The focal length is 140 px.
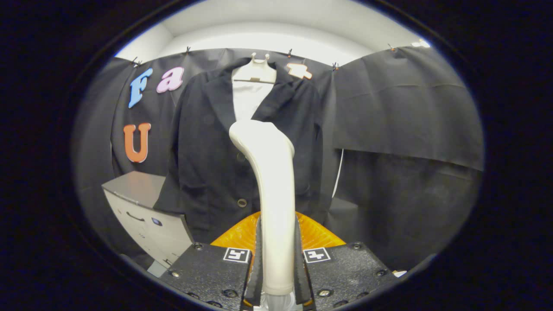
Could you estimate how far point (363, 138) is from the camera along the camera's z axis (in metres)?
0.677

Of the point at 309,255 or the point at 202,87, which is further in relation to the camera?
the point at 202,87

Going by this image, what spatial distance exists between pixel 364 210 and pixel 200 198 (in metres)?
0.856

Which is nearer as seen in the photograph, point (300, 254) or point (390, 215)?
point (300, 254)

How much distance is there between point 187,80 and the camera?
0.621 meters

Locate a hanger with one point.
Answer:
(255,71)

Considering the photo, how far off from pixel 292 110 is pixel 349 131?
1.925 ft

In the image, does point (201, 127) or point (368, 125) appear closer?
point (201, 127)

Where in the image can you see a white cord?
(338,173)

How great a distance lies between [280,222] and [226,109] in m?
0.295

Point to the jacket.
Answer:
(207, 142)

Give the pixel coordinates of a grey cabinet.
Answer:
(144, 216)

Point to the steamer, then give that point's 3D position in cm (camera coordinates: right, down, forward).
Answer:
(272, 190), at (-0.6, 2.6, 10.9)

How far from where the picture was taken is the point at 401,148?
45.2cm

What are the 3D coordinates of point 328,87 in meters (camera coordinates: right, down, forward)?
(0.364, -0.637, 0.887)

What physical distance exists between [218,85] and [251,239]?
36.9cm

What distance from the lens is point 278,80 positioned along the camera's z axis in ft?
1.048

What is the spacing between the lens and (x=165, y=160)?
0.697 m

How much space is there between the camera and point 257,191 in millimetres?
315

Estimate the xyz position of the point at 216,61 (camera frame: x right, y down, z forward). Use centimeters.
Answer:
(-42.4, -75.9, 63.9)

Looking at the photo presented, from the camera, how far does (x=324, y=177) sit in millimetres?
912

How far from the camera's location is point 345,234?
0.791 m
